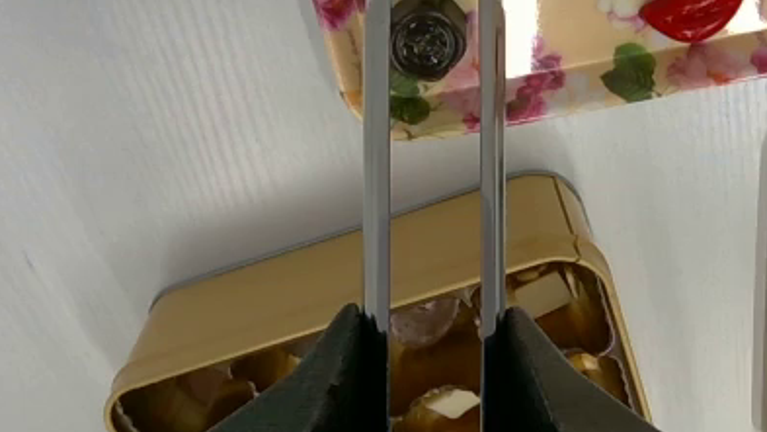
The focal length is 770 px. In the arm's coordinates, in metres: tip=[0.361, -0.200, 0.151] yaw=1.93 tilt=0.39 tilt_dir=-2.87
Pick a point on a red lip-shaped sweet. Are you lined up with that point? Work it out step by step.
Red lip-shaped sweet: pixel (693, 10)
Going straight down, the gripper lands at: (422, 111)
Gap right in the picture ≈ 0.087 m
Gap up in the picture ≈ 0.035 m
Picture right, in the arm's axes = (cos(yaw), sin(yaw)) = (cos(1.93), sin(1.93)) = (-0.352, 0.936)
Picture up, in the arm's axes = (-sin(yaw), cos(yaw)) = (-0.936, -0.352)
Move = gap right · picture right + gap up · picture up = 0.087 · (-0.352, 0.936) + 0.035 · (-0.936, -0.352) = (-0.063, 0.069) m
New position = tip + move = (0.361, -0.200) + (-0.063, 0.069) = (0.298, -0.131) m
Length of the move = √((-0.063)² + 0.069²) = 0.093 m
Lined up (within 0.02 m)? 0.093 ≥ 0.02, so no
